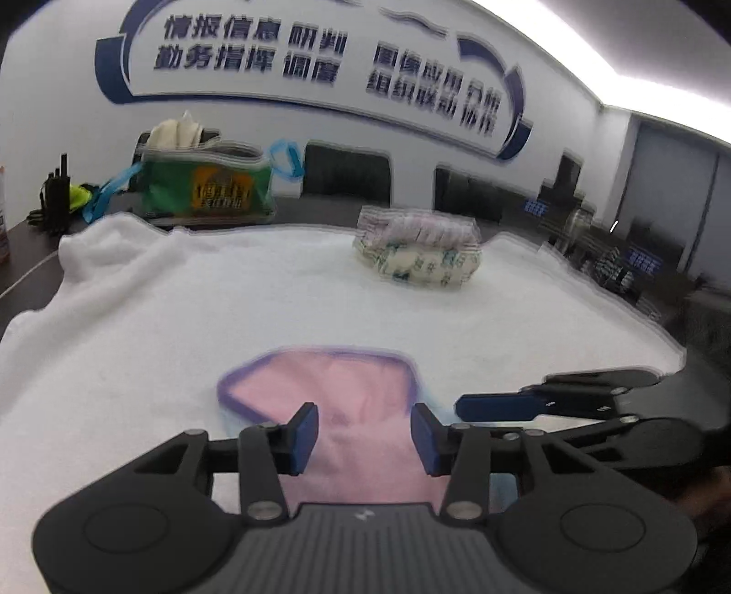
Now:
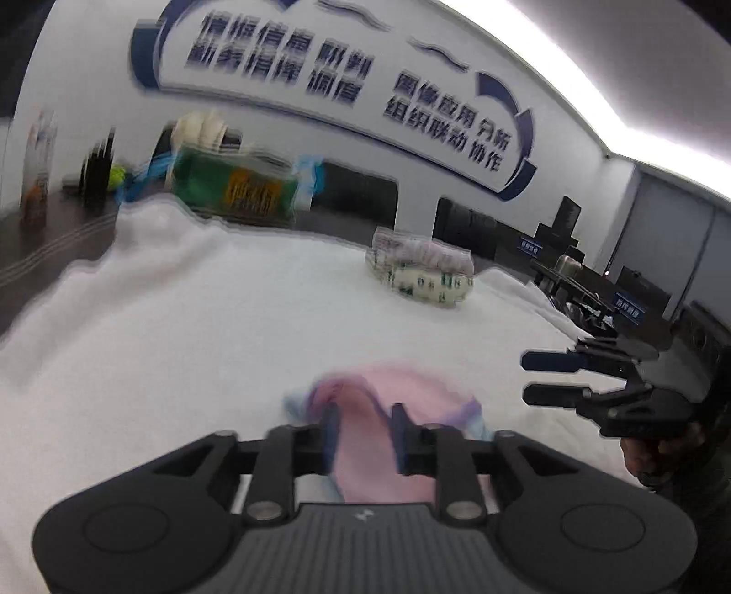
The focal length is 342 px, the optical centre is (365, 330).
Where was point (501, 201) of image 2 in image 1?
[500, 165]
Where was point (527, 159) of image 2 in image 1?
[520, 118]
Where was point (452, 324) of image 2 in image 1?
[459, 309]
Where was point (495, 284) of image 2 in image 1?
[505, 254]
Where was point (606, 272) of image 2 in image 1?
[612, 227]
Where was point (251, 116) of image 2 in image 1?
[229, 111]
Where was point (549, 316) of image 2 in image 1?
[566, 284]
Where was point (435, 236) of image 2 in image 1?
[435, 207]
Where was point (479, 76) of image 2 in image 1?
[459, 38]
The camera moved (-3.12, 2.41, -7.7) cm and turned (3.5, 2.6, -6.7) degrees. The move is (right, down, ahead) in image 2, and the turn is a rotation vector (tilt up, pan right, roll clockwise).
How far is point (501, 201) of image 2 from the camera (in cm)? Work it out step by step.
Same point in image 1: (500, 165)
Lens distortion: too large to triangulate
Depth ≈ 316.8 cm
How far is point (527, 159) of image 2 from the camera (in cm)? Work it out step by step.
Same point in image 1: (520, 118)
Lens distortion: too large to triangulate
Depth ≈ 297.9 cm
